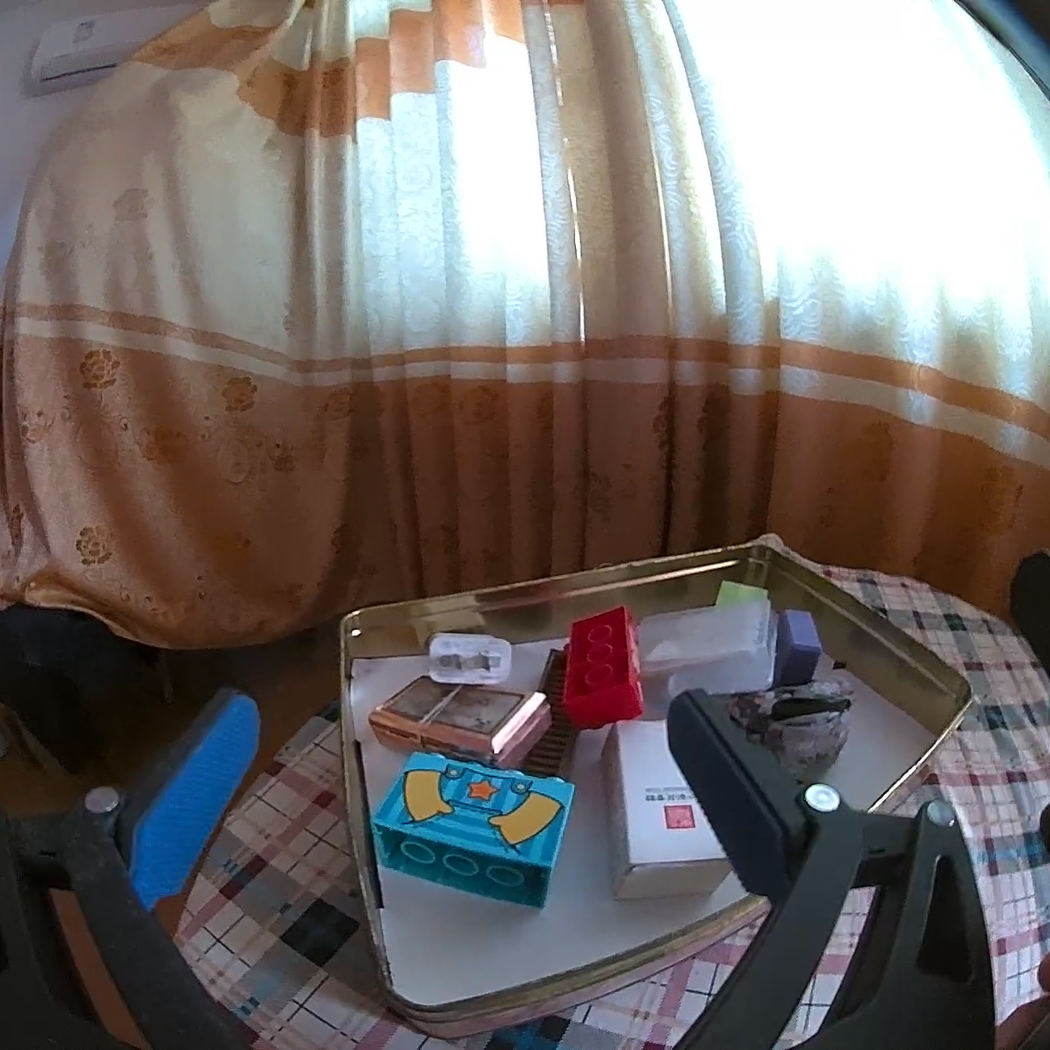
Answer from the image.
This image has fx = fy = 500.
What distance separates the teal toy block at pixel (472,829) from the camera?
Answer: ~0.143 m
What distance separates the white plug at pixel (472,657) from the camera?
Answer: ~0.221 m
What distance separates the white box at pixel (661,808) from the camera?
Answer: ~0.148 m
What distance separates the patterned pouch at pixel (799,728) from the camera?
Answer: ~0.166 m
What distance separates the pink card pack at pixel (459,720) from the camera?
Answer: ~0.196 m
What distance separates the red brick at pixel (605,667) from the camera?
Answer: ~0.208 m
